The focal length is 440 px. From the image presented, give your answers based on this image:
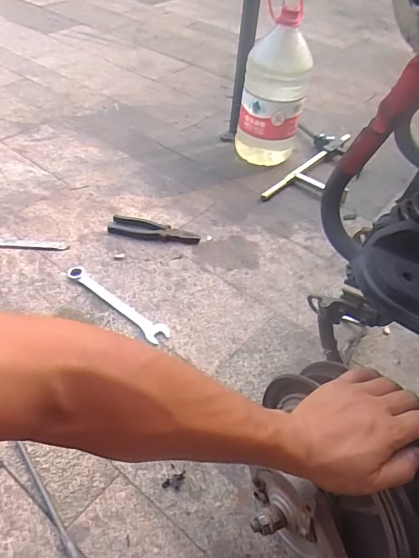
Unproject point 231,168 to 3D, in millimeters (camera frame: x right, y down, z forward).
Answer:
(57, -286, 1163)

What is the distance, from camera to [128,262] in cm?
88.3

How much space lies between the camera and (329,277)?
0.91 m

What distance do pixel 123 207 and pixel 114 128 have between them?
0.39 m

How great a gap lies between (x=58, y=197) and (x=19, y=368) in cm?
85.9

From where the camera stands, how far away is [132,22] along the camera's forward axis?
6.594 feet

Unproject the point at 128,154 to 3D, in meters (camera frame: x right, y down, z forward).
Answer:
(-0.216, -0.328, 1.174)

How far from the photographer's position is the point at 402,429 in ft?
1.16

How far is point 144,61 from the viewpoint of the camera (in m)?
1.62

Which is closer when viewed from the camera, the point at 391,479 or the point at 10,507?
the point at 391,479

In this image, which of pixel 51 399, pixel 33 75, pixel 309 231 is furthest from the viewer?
pixel 33 75

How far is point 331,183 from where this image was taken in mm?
473

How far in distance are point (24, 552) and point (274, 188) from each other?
0.91m

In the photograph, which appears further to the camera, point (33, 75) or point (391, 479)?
point (33, 75)

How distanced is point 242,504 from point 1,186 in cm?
85.5

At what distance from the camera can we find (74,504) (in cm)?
55.4

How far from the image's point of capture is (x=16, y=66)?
4.771 feet

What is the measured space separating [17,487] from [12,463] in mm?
34

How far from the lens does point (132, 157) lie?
1.16 m

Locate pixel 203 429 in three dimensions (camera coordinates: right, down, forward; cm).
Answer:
(-0.4, 10.5, 29.7)

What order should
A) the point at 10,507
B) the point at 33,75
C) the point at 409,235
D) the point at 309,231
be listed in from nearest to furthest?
1. the point at 409,235
2. the point at 10,507
3. the point at 309,231
4. the point at 33,75

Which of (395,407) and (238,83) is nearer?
(395,407)

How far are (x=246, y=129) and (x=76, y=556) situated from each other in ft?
3.27
